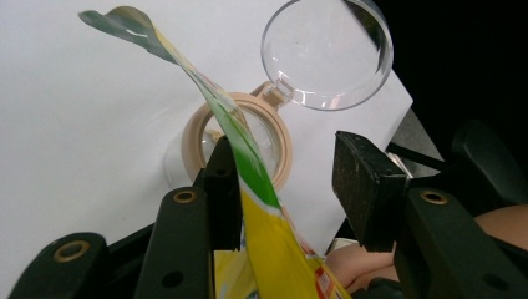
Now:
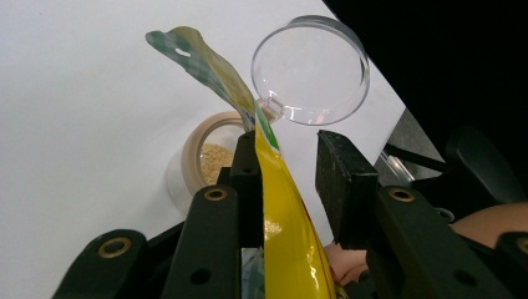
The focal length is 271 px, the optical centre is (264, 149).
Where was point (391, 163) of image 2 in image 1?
[390, 160]
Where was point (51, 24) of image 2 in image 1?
out of view
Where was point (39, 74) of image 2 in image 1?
[28, 45]
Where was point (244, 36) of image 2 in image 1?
[250, 18]
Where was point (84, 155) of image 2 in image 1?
[76, 135]
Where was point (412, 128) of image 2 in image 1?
[413, 126]
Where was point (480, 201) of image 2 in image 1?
[486, 200]
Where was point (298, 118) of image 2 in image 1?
[310, 103]
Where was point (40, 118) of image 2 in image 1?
[29, 94]
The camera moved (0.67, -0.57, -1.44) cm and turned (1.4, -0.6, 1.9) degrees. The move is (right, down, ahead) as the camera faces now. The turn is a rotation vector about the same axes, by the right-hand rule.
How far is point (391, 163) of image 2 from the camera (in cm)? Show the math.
Match in image 1: (390, 160)
Lens distortion: small
With the camera's turn undone = (390, 160) rotated by (-1.4, 0.6, -1.9) degrees = (394, 162)
Shift in x = 394 - 391 = 3 px, too small to triangulate
Depth by eye ≈ 143.9 cm
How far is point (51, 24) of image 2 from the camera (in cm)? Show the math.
Match in image 1: out of view, so can't triangulate
Depth by eye ≈ 24.8 cm
